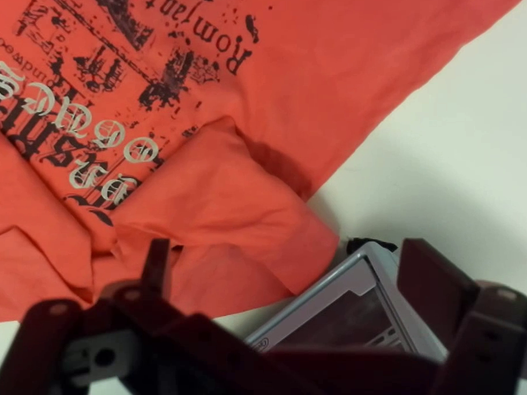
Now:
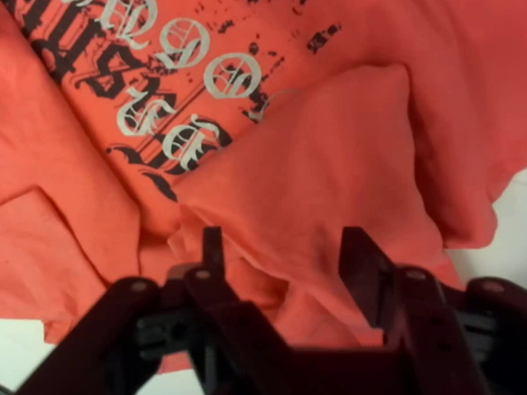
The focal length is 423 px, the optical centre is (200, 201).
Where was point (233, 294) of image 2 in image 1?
on the gripper
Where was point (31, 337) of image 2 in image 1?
hidden
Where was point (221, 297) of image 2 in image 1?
on the gripper
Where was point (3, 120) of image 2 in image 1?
out of view
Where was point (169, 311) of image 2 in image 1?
on the gripper
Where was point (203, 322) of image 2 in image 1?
on the gripper
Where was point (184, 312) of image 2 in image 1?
on the gripper
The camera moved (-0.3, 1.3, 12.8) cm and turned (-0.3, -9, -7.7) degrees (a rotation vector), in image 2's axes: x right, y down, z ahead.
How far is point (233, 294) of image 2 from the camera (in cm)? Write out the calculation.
In image 1: it moves with the camera, so can't triangulate
Estimated depth ≈ 11.5 cm
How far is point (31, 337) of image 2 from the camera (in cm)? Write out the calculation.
In image 1: hidden, so can't triangulate
Estimated depth ≈ 33.2 cm
